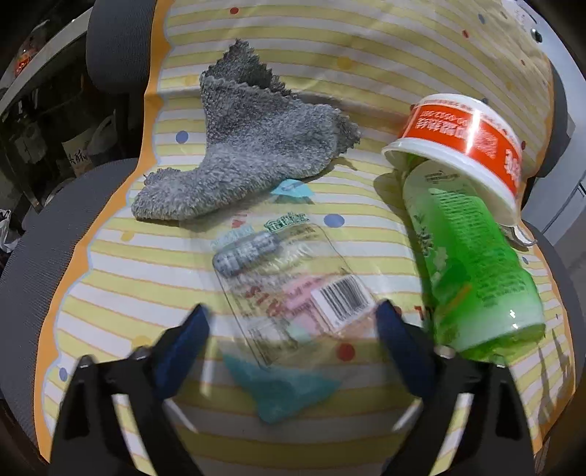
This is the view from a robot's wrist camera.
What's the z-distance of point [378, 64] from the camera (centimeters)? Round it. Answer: 15
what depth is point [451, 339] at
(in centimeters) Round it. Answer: 8
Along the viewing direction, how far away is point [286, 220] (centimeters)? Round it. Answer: 16
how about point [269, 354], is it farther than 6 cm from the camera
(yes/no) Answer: Yes.
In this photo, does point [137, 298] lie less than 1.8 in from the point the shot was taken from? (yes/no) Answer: No.
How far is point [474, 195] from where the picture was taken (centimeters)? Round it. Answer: 10
